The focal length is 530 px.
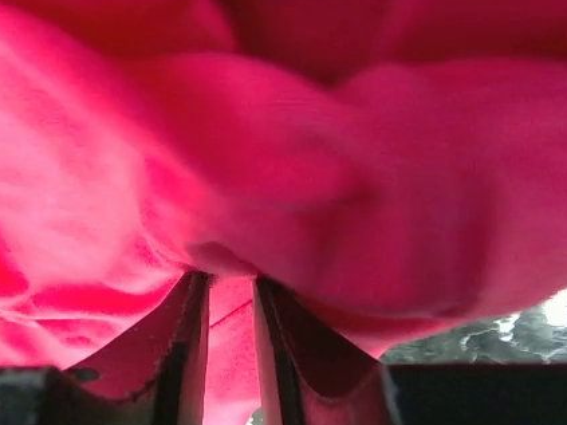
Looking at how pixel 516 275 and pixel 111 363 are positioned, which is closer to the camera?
pixel 111 363

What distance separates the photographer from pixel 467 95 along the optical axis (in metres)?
0.093

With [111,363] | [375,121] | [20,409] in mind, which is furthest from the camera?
[375,121]

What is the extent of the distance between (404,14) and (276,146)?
0.107 feet

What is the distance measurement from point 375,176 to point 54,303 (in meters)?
0.107

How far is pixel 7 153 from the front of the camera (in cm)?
11.9

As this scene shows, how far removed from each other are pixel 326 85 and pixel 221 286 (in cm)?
6.0

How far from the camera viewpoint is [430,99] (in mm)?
94

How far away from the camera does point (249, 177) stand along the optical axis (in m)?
0.105

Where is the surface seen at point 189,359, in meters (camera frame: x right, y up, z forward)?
(-0.015, -0.024, 0.084)

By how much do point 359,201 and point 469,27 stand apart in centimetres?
3.7

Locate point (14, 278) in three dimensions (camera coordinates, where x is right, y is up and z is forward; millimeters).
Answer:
(-82, -20, 152)

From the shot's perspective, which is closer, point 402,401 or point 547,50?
point 402,401

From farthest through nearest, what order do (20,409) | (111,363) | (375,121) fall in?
(375,121) → (111,363) → (20,409)

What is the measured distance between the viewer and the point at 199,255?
12.1 centimetres

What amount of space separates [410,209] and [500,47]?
1.29 inches

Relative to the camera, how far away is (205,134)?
0.337 ft

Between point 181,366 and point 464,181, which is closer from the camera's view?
point 181,366

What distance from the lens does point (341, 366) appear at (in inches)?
3.05

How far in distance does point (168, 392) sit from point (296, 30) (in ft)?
0.215

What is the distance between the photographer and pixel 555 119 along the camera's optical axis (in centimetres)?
9.0

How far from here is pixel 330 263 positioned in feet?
0.378

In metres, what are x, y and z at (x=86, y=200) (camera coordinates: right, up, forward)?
(-0.048, 0.003, 0.125)
